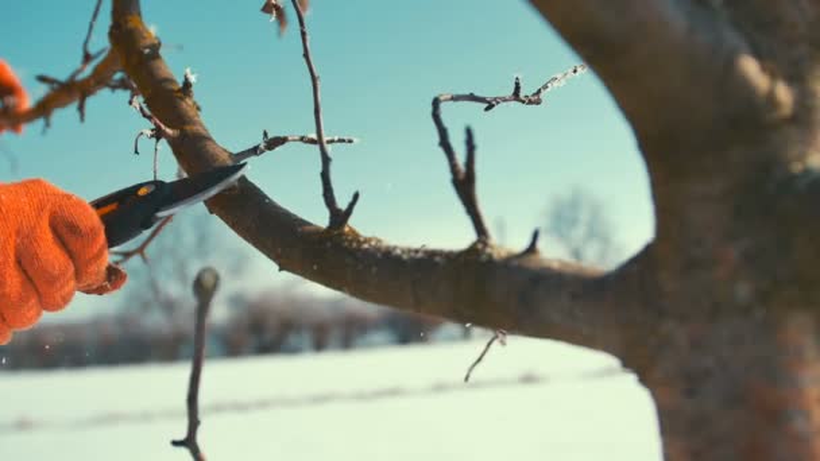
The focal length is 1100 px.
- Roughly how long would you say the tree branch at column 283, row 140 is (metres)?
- 0.094 metres.
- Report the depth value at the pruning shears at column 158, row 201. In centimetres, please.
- 79.0 centimetres.
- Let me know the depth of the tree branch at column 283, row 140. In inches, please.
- 33.5 inches.
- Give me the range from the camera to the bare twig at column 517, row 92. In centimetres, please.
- 79.2 centimetres.
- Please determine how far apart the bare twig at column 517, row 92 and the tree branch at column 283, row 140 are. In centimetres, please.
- 18.7 centimetres.
